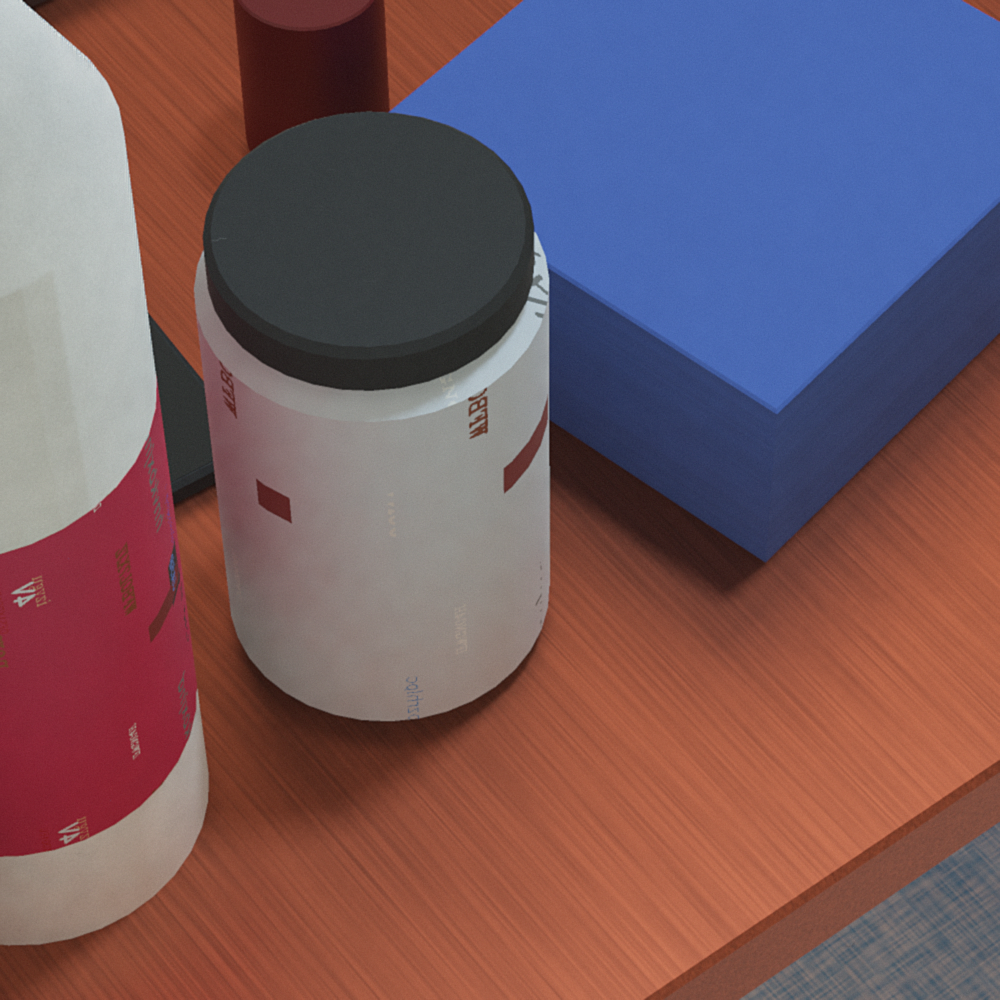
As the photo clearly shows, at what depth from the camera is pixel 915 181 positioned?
0.966 m

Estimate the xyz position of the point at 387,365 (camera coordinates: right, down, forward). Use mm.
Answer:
(-25, -30, 828)

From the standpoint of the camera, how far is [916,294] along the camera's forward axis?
95.1cm

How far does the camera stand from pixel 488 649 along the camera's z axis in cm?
92.4

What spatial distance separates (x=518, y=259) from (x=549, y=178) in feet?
0.429

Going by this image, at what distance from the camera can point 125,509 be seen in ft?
2.620

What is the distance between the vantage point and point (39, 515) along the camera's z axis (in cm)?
77.5

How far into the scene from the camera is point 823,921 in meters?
0.922

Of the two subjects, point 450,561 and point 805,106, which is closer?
point 450,561

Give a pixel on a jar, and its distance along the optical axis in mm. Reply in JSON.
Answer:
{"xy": [378, 412], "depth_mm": 838}

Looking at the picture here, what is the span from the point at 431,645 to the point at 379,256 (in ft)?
0.374

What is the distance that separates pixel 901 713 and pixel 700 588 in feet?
0.208

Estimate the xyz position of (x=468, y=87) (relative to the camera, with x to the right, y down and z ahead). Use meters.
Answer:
(-0.008, -0.110, 0.988)

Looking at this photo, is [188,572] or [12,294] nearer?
[12,294]

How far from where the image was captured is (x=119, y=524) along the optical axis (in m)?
0.799

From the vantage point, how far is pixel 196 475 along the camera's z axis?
0.979 m

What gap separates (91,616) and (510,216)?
134 mm

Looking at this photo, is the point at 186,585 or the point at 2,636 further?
the point at 186,585
